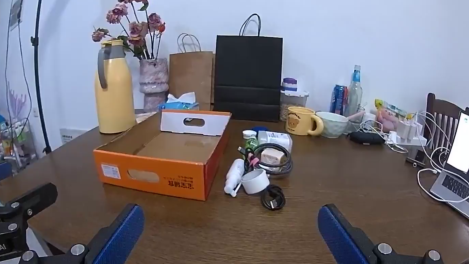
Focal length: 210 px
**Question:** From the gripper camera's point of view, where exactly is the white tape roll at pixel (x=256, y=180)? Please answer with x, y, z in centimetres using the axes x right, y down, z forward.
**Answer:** [4.0, 6.0, 33.6]

